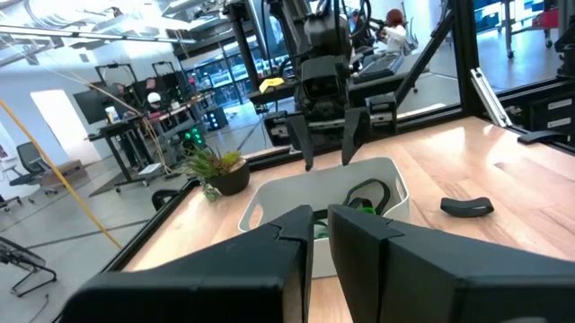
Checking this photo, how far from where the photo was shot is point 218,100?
14.967 ft

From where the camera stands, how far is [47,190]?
4.666m

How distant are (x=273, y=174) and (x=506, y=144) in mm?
462

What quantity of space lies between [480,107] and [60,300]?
2.592 m

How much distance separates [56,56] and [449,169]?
5495mm

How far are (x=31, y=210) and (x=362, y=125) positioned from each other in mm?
5724

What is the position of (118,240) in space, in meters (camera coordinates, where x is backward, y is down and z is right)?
(-2.563, 0.680, -1.525)

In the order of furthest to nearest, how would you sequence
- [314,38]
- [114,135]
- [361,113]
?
1. [114,135]
2. [314,38]
3. [361,113]

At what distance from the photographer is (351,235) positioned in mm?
76

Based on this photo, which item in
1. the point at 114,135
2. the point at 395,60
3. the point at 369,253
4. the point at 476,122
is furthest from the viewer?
the point at 114,135

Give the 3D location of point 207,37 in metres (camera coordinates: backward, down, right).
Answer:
(-4.565, -2.010, -1.290)

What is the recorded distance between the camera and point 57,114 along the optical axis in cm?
429.1

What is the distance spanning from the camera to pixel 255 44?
1.296 m

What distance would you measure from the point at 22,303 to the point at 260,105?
7.473 ft

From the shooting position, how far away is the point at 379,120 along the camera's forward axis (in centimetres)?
39.1

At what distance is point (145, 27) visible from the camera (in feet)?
14.618

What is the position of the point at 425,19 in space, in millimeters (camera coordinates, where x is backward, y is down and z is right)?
(-3367, -1698, 1584)

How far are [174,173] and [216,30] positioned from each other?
7.743ft

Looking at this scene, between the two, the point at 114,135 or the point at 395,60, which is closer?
the point at 395,60

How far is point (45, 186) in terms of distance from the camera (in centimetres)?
454.9

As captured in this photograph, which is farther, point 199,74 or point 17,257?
point 199,74

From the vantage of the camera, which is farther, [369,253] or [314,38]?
[314,38]

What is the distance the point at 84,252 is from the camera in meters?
2.535
